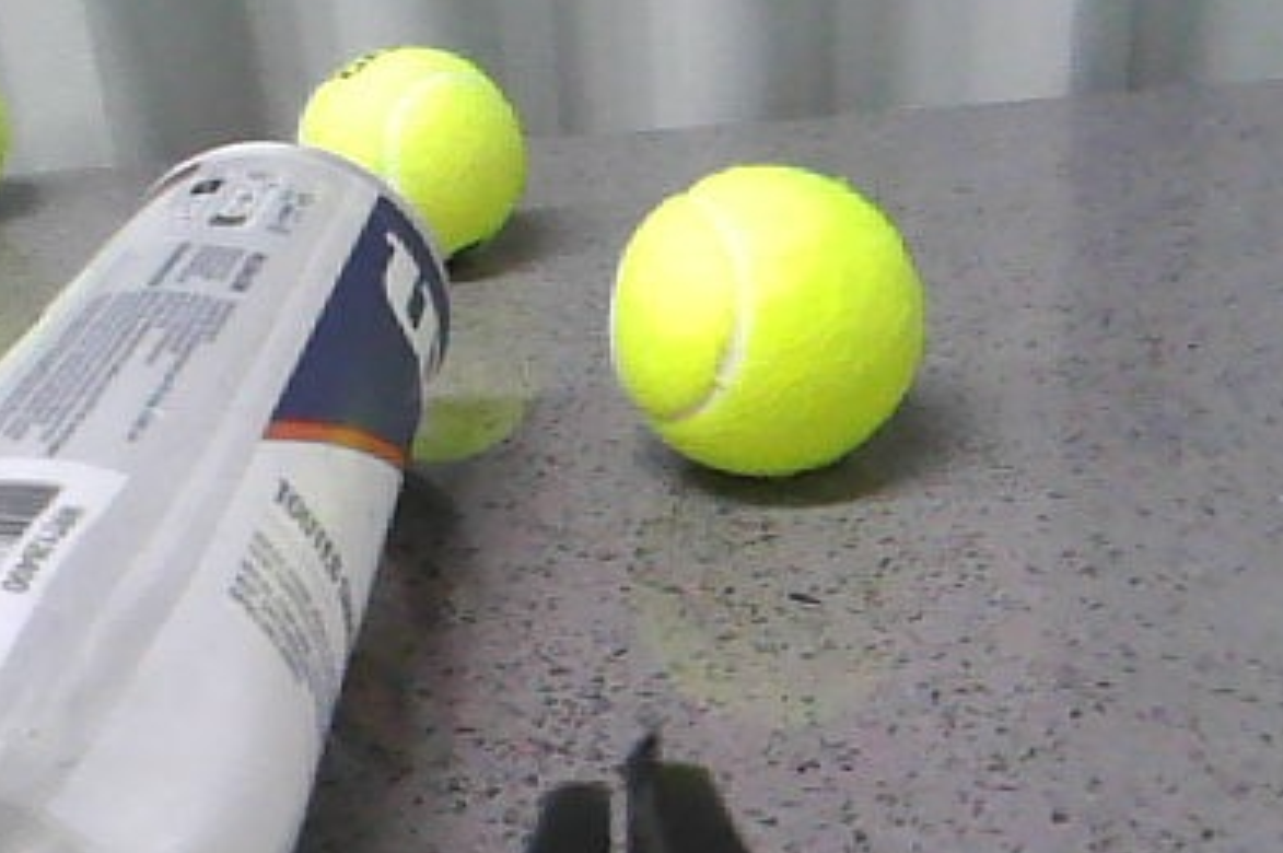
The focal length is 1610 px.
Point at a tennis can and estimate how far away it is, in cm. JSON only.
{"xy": [103, 588], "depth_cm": 19.6}
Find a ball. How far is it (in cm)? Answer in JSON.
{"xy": [766, 316], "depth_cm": 31.9}
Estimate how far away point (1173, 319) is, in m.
0.423
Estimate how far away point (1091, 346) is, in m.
0.410
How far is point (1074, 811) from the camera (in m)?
0.247
